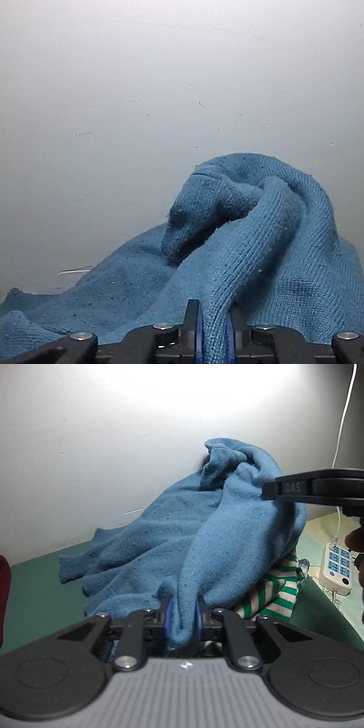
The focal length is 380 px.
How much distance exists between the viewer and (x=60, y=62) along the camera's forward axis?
299 millimetres

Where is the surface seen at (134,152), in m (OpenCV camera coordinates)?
(-0.042, -0.027, 0.331)

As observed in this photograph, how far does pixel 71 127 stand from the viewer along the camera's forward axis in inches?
12.60

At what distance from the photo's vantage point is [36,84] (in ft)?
0.998

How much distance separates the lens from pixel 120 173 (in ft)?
1.111

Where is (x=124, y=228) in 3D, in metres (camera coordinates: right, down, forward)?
(-0.055, 0.044, 0.359)

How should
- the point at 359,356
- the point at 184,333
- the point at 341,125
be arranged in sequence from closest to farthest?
the point at 359,356, the point at 184,333, the point at 341,125

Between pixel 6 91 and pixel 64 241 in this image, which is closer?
pixel 6 91

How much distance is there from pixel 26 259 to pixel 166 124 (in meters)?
0.204

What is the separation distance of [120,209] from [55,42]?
0.538 feet

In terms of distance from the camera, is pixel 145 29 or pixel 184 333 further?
pixel 145 29

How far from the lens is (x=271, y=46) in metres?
0.300

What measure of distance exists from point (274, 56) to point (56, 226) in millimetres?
257

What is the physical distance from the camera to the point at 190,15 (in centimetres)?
28.9

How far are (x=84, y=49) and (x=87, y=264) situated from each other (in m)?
0.210

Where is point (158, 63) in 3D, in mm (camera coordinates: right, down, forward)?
(-21, -99, 303)

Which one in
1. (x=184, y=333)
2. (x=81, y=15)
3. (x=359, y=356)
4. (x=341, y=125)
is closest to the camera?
(x=359, y=356)

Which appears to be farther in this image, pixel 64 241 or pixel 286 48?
pixel 64 241

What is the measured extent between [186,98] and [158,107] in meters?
0.024

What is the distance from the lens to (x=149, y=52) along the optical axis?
0.299 meters

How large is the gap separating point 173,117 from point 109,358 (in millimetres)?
257

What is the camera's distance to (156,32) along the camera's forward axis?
29.3 centimetres

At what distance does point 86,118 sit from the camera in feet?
1.044
